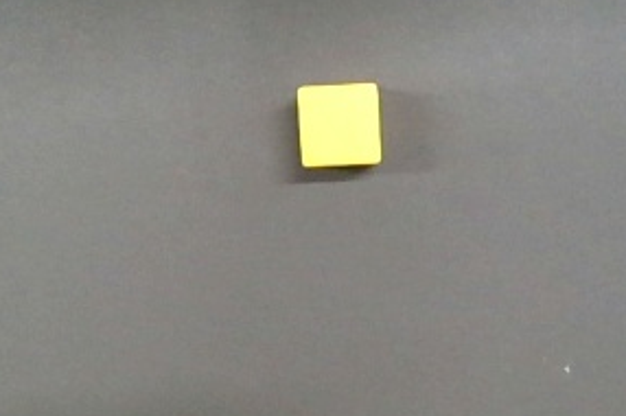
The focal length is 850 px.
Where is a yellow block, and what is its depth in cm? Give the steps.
Pixel: (340, 114)
Edges: (337, 86), (341, 165)
Size in pixels = sqrt((341 - 337)^2 + (165 - 86)^2) = 79 px
True size ≈ 4.9 cm
Distance from the camera = focal length * true size / size in pixels = 850 * 4.9 / 79 = 52.7 cm
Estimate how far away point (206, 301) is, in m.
0.600
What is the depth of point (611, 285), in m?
0.582
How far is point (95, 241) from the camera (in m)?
0.599
